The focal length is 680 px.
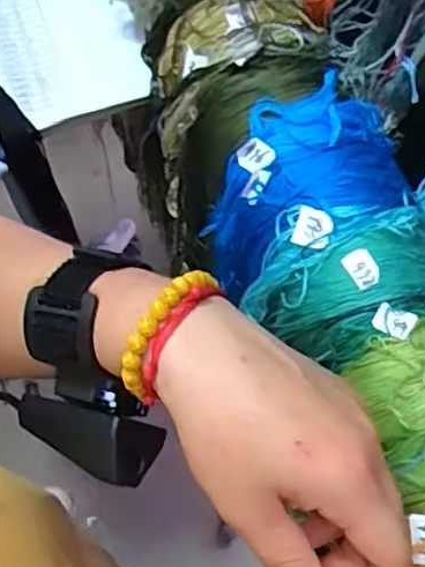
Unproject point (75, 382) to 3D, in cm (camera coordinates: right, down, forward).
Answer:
(-6.0, 4.4, 30.0)

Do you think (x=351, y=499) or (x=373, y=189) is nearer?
(x=351, y=499)

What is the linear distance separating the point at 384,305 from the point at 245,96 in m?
0.164

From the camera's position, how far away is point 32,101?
0.573 metres

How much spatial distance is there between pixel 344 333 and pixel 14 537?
0.202 meters

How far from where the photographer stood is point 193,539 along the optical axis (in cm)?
128.0

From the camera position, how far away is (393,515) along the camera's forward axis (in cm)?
24.5

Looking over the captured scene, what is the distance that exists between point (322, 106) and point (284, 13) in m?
0.090

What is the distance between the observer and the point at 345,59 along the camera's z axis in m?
0.586

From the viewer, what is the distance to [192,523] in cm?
128.5

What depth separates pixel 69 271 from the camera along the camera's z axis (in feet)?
0.959

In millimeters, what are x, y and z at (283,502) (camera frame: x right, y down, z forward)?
(27, 83, 250)

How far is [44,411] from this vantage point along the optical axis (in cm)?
31.4

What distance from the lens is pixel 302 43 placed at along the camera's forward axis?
17.97 inches

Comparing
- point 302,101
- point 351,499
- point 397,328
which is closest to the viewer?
point 351,499

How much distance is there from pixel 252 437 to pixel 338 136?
0.237 metres

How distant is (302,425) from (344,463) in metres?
0.020

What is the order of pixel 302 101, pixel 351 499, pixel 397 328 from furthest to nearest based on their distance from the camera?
pixel 302 101 > pixel 397 328 > pixel 351 499

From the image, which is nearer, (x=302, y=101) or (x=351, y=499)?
(x=351, y=499)

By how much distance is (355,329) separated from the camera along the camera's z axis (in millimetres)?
372

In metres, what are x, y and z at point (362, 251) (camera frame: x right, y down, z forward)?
(0.083, -0.017, 0.379)
